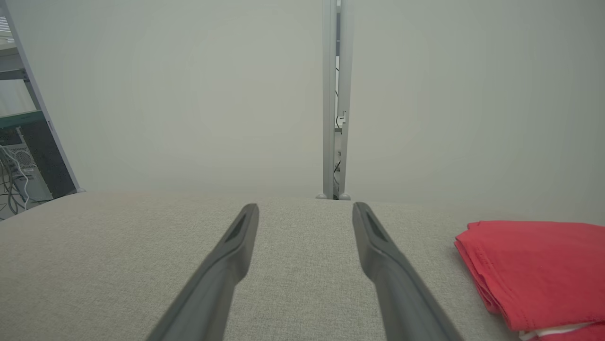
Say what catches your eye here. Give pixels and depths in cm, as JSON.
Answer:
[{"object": "garment", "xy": [534, 270], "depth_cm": 22.7}]

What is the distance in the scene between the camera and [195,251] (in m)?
0.317

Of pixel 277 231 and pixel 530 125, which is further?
pixel 530 125

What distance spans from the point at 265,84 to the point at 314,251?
1.730ft

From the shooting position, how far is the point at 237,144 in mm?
757

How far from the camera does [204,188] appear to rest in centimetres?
83.5

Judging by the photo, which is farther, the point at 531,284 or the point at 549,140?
the point at 549,140

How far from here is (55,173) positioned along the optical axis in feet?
3.941

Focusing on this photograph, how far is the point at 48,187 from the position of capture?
4.046ft

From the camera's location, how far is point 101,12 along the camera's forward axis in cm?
66.0

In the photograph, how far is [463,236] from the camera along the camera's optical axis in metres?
0.289

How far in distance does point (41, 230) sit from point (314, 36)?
0.724 metres

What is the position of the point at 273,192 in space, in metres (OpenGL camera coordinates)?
(-0.094, -0.077, -0.797)

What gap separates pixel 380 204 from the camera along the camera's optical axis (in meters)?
0.446

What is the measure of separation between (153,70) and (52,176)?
1.082 m

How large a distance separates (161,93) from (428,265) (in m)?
0.830

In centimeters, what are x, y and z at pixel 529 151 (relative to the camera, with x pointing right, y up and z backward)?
(61.4, 4.9, -60.6)
